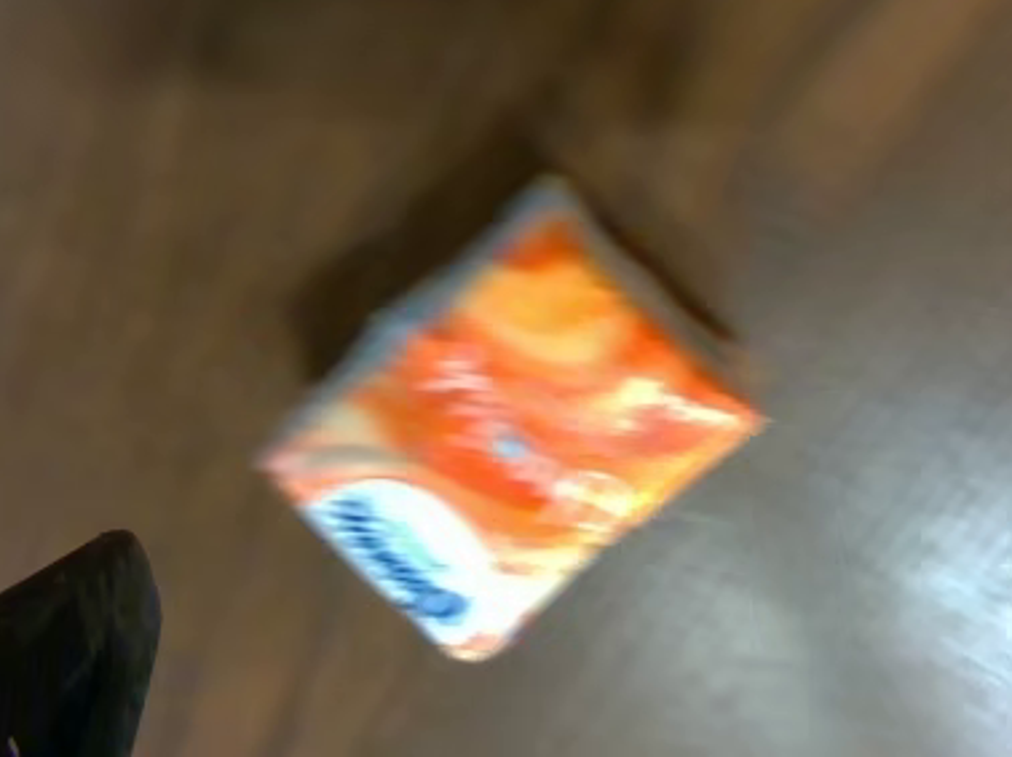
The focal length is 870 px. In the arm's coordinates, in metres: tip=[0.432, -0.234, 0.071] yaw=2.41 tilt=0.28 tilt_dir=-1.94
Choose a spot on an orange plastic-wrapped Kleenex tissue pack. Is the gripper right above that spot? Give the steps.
Orange plastic-wrapped Kleenex tissue pack: pixel (528, 407)
Spot straight below the gripper: (602, 431)
Gap right in the image ~ -0.012 m
Gap up in the image ~ 0.004 m
Image right, in the arm's axes = (cos(yaw), sin(yaw)) = (cos(2.41), sin(2.41)) = (-0.744, 0.668)
Image up, in the arm's axes = (-sin(yaw), cos(yaw)) = (-0.668, -0.744)
Move = gap right * image right + gap up * image up = -0.012 * (-0.744, 0.668) + 0.004 * (-0.668, -0.744) = (0.006, -0.011) m
New position = tip + move = (0.432, -0.234) + (0.006, -0.011) = (0.438, -0.245) m
Distance to move = sqrt(0.006**2 + (-0.011)**2) = 0.013 m
Lined up (within 0.02 m)? 0.013 < 0.02, so yes
